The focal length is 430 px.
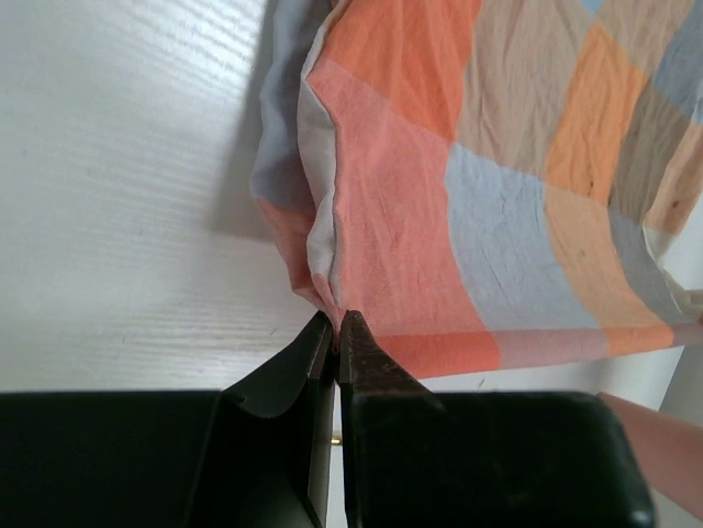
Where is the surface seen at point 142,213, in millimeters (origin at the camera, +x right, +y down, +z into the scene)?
(-74, -19, 148)

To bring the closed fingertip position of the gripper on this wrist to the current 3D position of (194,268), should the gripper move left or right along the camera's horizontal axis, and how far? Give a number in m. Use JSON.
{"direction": "left", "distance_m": 0.055}

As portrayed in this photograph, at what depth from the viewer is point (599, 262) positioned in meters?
0.371

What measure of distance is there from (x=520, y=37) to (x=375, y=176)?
0.118 meters

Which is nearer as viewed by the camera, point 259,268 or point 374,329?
point 259,268

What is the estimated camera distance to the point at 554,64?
0.249m

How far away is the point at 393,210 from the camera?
0.669 feet

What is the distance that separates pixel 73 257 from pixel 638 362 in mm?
650

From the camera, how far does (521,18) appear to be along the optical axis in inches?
8.74

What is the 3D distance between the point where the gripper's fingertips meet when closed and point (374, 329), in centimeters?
6.5

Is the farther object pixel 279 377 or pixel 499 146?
pixel 499 146

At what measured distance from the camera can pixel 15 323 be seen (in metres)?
0.134

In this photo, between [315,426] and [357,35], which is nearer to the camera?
[315,426]

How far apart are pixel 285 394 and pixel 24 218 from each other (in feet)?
0.355

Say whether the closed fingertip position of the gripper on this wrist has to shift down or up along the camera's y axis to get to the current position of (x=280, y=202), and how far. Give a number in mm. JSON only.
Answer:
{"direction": "up", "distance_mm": 42}

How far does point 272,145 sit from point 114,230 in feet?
0.205

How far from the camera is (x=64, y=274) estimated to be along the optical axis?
0.138m

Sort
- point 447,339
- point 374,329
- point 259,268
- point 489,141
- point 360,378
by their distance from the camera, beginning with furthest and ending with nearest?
point 447,339 > point 489,141 > point 374,329 > point 259,268 > point 360,378

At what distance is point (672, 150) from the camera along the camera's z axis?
0.381m

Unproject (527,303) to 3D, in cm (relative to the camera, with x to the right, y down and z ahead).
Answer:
(12.6, 2.4, 31.2)

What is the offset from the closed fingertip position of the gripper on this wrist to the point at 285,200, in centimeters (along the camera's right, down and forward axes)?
(-2.1, -4.3, 1.5)

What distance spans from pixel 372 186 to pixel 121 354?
0.396 feet

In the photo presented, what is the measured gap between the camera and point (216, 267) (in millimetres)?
170

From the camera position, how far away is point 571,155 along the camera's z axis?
291 mm

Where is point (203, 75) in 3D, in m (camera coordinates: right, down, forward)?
(-0.053, -0.068, 0.149)

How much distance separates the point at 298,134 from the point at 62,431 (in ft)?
0.473

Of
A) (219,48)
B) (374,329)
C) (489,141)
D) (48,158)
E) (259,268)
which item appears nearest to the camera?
(48,158)
